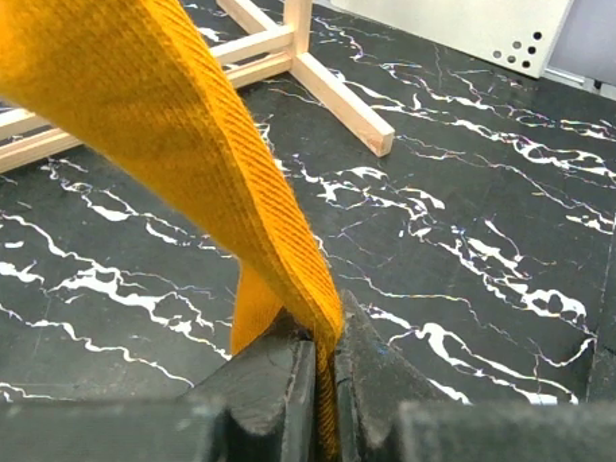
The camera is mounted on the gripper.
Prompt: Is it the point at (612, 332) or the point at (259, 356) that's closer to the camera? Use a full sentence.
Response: Depth-wise, of the point at (612, 332) and the point at (259, 356), the nearer is the point at (259, 356).

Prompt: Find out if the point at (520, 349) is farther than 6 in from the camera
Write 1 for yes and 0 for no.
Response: 1

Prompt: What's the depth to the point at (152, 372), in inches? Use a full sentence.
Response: From where the picture was taken, the point at (152, 372) is about 13.5 in away.

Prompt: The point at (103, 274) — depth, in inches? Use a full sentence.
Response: Judging by eye, the point at (103, 274) is 15.2 in from the camera.

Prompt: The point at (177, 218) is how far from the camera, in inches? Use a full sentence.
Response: The range from the camera to the point at (177, 218) is 16.5 in.

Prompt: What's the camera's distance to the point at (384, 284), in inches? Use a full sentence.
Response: Measured from the camera, the point at (384, 284) is 15.5 in away.

